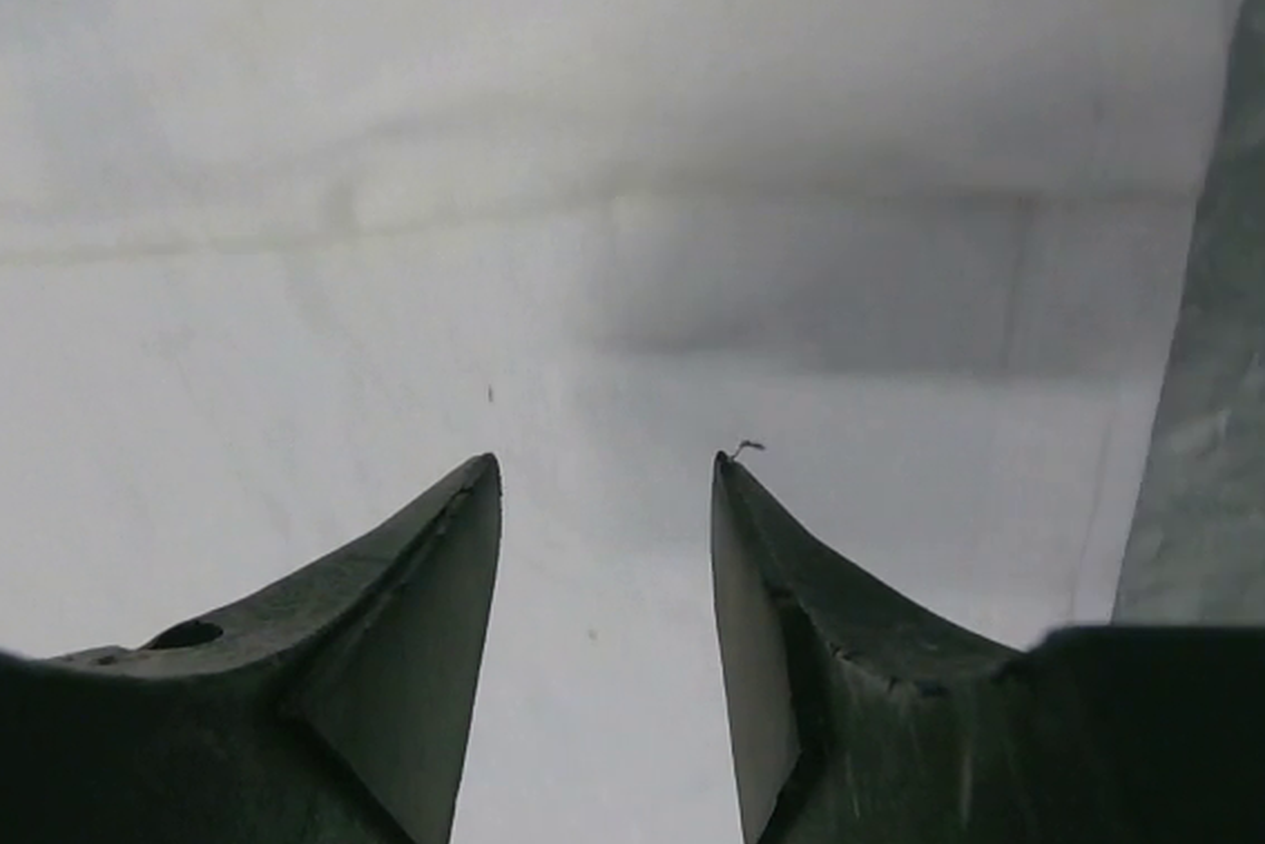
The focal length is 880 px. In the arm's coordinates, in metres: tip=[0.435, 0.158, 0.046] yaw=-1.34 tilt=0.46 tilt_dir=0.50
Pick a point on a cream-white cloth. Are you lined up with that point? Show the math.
Cream-white cloth: at (340, 168)
Spot straight below the gripper: (629, 399)
Gap right in the picture ≈ -0.053 m
Gap up in the picture ≈ 0.045 m
Picture right, in the arm's axes = (cos(yaw), sin(yaw)) = (cos(-1.34), sin(-1.34)) = (0.229, -0.973)
Picture up, in the arm's axes = (-sin(yaw), cos(yaw)) = (0.973, 0.229)
Move = gap right * picture right + gap up * picture up = -0.053 * (0.229, -0.973) + 0.045 * (0.973, 0.229) = (0.032, 0.062) m
New position = tip + move = (0.435, 0.158) + (0.032, 0.062) = (0.467, 0.220) m
Length of the move = sqrt(0.032^2 + 0.062^2) = 0.070 m
Lined up (within 0.02 m)? 0.070 >= 0.02, so no
